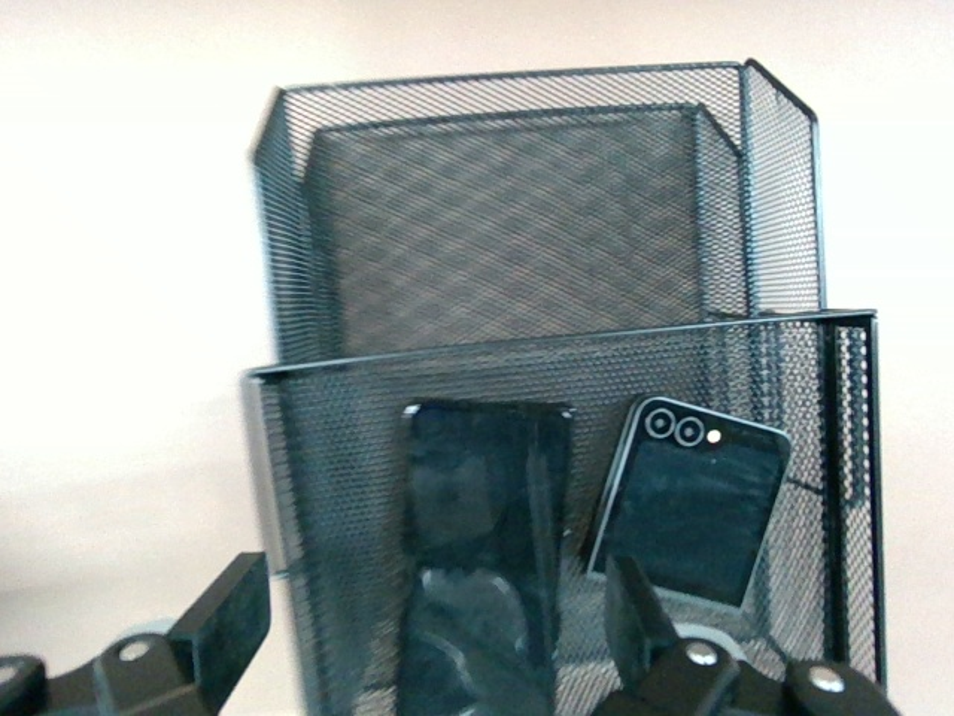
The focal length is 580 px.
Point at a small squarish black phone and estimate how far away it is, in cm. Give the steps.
Location: (695, 500)
Edge pixels: (663, 590), (714, 412)
Apparent size = √((714 - 663)² + (590 - 412)²) = 185 px
Actual size ≈ 7.9 cm
Distance = focal length × actual size / apparent size = 580 × 7.9 / 185 = 24.8 cm
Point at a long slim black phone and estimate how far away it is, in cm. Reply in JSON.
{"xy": [485, 522], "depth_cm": 24.4}
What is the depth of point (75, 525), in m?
0.366
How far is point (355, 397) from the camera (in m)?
0.249
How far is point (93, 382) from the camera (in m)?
0.360
